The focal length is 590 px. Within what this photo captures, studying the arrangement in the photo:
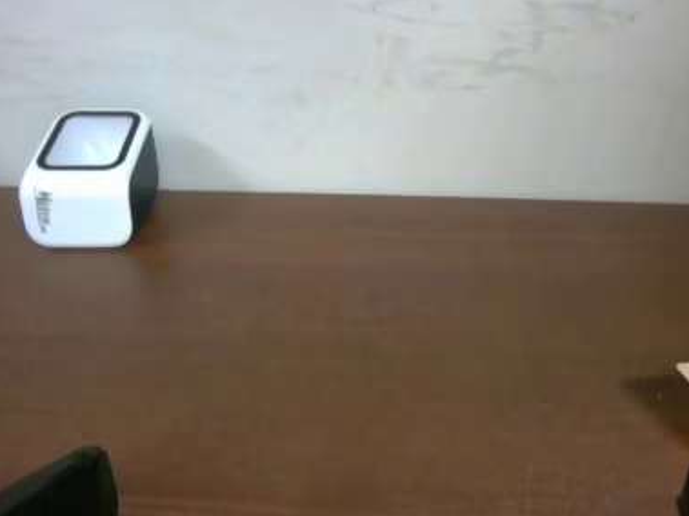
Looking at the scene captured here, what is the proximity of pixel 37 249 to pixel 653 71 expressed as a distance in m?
0.595

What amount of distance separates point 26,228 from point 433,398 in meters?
0.426

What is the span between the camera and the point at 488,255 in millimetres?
512

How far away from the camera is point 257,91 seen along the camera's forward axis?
0.599m

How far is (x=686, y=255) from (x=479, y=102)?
0.800ft

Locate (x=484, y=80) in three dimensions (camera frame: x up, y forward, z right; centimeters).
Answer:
(17.5, 57.3, 13.9)

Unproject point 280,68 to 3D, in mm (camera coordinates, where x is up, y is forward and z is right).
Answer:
(186, 586, -60)

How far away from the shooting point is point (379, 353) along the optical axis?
397mm

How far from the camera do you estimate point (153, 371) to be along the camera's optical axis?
1.270ft

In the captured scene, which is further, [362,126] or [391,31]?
[362,126]

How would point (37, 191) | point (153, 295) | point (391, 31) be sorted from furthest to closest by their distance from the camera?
point (391, 31), point (37, 191), point (153, 295)

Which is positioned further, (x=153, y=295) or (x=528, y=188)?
(x=528, y=188)

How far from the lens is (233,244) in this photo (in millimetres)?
537

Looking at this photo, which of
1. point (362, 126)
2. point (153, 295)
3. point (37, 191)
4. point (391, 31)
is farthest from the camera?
point (362, 126)

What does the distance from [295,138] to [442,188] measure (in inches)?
6.44

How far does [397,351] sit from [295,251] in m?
0.164

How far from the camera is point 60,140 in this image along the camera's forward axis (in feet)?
1.822

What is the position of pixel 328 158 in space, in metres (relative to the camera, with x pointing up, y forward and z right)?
(0.104, 0.626, -0.015)

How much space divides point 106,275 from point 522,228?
1.222 feet

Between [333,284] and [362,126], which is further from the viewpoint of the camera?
[362,126]

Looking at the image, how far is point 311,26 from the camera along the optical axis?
0.565 m

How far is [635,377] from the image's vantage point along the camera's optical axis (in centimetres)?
36.6

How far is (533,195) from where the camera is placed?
2.049ft
